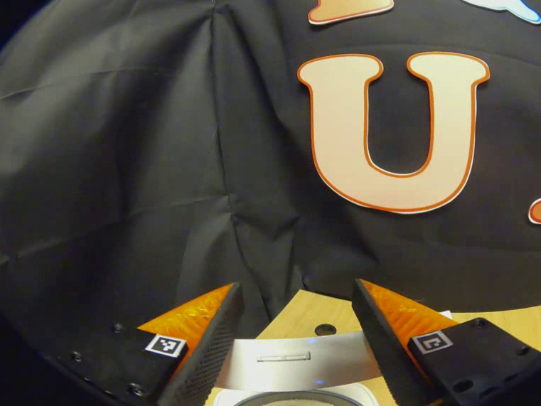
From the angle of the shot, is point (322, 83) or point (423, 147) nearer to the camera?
point (423, 147)

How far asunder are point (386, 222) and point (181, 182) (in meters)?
0.512

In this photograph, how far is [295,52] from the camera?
41.1 cm

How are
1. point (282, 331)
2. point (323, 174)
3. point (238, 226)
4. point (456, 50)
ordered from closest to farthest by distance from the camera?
1. point (456, 50)
2. point (323, 174)
3. point (282, 331)
4. point (238, 226)

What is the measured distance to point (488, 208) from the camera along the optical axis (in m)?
0.254

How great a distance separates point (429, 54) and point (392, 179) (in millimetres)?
268

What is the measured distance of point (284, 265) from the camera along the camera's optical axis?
68.4 centimetres

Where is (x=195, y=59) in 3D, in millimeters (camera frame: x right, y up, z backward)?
(-250, 497, -550)

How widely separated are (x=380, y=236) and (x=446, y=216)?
0.146 meters

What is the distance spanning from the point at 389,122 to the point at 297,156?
247 mm

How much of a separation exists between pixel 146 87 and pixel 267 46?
34.4cm

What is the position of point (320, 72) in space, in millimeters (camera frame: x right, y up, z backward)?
(93, 292, -374)

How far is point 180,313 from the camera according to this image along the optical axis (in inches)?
4.20

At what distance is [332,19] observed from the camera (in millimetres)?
310

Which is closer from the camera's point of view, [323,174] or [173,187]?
[323,174]

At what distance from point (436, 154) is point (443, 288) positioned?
34.7 centimetres

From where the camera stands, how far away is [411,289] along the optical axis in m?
0.425

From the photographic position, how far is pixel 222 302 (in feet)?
0.408

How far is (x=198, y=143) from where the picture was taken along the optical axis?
60.1cm

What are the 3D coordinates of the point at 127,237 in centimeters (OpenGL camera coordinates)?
(-36.1, -10.5, -48.7)

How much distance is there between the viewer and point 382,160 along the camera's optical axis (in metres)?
0.362

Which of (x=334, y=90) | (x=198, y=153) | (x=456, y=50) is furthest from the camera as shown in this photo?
(x=198, y=153)
